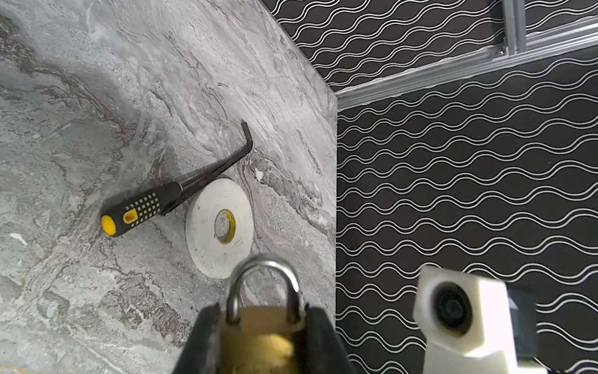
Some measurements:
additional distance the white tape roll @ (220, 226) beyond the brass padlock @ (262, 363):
36.1 centimetres
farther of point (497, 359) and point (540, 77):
point (540, 77)
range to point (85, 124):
29.4 centimetres
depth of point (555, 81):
67.2 centimetres
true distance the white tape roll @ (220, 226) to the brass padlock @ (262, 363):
37.4 centimetres
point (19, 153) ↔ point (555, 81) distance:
85.4 centimetres
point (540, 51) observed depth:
69.2 centimetres
